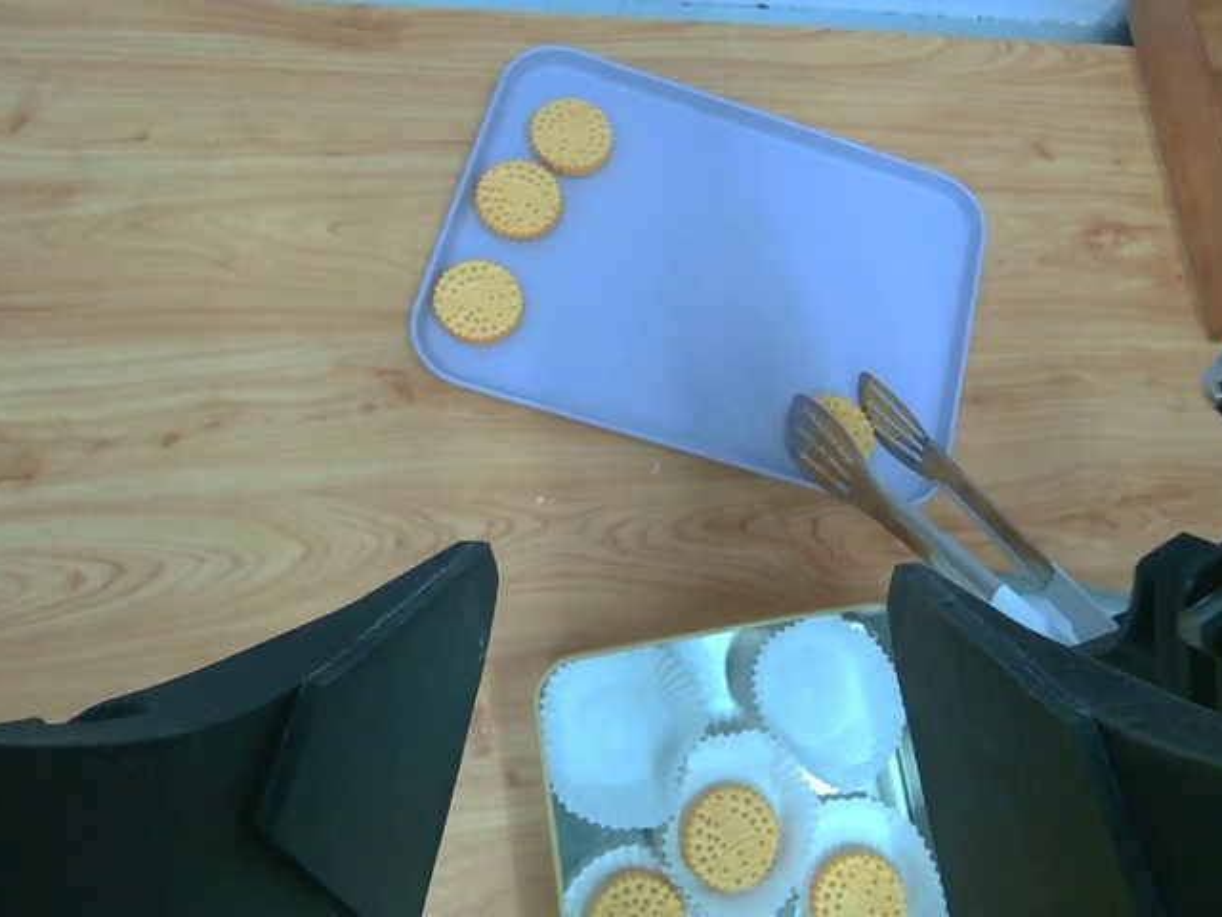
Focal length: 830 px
(1) To fill a windowsill from end to end, which would you need a greater number of, the purple tray @ <753, 268> or the cookie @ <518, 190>?
(A) the purple tray (B) the cookie
Solution: B
(2) Suppose the length of the purple tray @ <753, 268> minus the length of the cookie came out below zero. Must something have gone wrong?
(A) yes (B) no
Solution: A
